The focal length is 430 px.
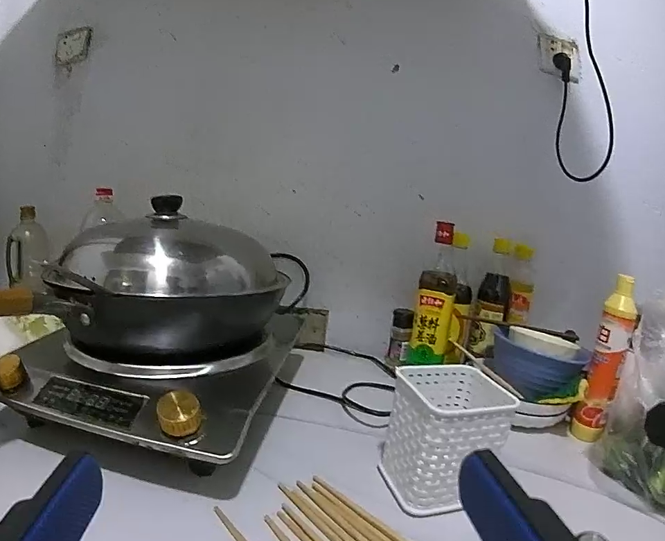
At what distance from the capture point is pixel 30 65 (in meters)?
0.74

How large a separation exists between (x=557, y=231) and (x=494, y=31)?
406 mm

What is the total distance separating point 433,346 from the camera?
2.158 ft

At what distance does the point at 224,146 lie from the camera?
29.97 inches

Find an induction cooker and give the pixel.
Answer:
(152, 398)

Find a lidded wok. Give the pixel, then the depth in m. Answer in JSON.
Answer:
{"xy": [173, 287], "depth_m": 0.413}

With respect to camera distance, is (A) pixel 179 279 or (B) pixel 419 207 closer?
(A) pixel 179 279

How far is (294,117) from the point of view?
74.8 cm

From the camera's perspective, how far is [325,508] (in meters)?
0.35

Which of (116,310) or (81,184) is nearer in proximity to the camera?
(116,310)

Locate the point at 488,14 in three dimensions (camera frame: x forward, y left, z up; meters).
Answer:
(0.695, -0.321, 0.514)

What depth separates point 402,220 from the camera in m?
0.76

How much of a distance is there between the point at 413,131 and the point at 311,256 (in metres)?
0.30

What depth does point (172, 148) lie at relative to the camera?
0.77m

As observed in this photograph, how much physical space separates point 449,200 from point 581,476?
1.672 ft

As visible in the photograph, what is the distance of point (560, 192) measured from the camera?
0.74 metres

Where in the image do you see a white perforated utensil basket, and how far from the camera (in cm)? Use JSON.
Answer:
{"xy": [447, 436], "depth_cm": 33.4}

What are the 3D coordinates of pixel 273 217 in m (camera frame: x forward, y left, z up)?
(0.776, 0.106, 0.099)

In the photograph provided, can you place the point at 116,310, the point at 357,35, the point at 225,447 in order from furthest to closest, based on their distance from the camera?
the point at 357,35 > the point at 116,310 > the point at 225,447

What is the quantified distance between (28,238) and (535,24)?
1.12m
